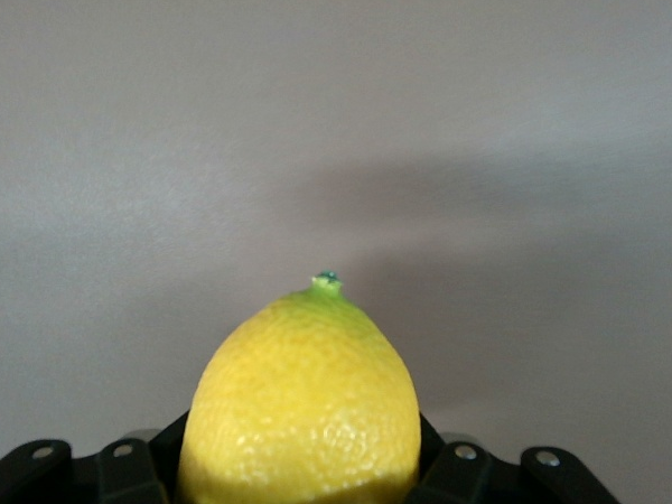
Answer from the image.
Prompt: If I'm looking through this camera, how far away is point x=220, y=36? (Unit: millimeters) Roughly is fine. Reply in plain English.
Response: The depth is 204 millimeters.

Prompt: What's the z-distance of the oval yellow lemon near x=302, y=408 from the camera? (Unit: millimeters) Roughly is fine. Reply in plain English.
Response: Roughly 96 millimeters from the viewpoint.

